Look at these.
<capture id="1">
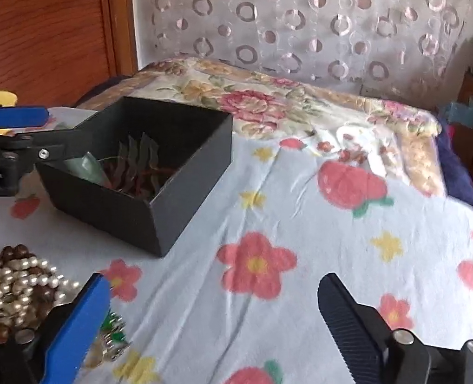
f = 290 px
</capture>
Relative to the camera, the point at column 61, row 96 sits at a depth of 92.9 cm.
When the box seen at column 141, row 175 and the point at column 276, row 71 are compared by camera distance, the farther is the point at column 276, row 71.
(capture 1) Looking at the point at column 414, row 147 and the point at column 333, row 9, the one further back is the point at column 333, row 9.
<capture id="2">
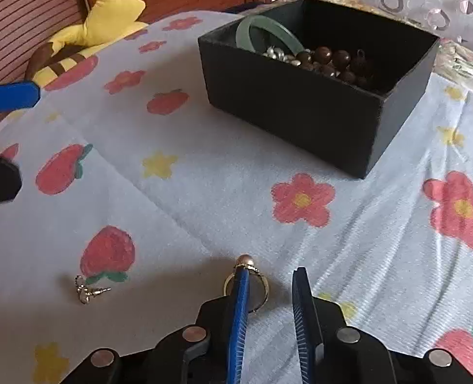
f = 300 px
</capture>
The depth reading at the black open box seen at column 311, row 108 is 15.1 cm.
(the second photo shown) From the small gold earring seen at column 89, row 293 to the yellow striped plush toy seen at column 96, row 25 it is 63.7 cm.
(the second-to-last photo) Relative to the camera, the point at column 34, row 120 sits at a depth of 19.4 cm.
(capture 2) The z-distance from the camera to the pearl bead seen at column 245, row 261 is 13.4 cm.
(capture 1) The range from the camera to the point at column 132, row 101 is 27.4 cm.
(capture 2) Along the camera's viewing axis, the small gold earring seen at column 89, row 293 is 13.4 cm out.
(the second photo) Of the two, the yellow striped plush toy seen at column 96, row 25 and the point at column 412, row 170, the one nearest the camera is the point at column 412, row 170.
